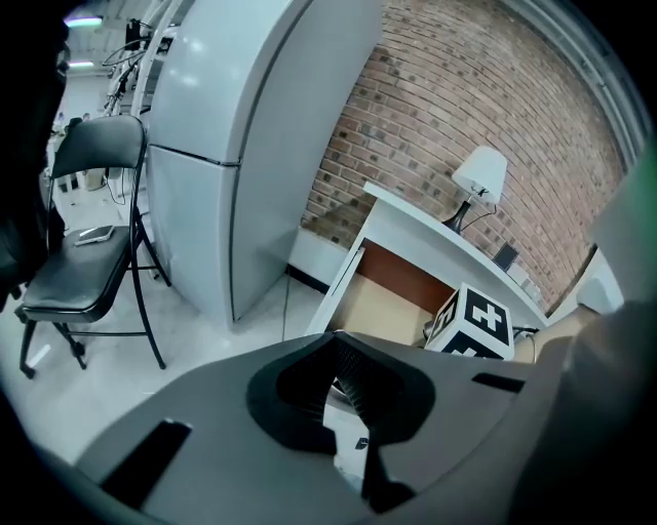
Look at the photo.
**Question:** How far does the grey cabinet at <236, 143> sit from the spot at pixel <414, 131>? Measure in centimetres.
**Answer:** about 73.3cm

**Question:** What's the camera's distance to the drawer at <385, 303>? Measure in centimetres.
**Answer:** about 38.3cm

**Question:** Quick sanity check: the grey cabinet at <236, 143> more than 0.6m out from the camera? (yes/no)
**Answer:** no

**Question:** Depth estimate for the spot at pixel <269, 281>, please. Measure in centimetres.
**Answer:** about 82.5cm

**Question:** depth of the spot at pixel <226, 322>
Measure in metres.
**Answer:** about 0.542m

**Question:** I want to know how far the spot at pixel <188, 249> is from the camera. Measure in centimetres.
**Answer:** about 38.5cm

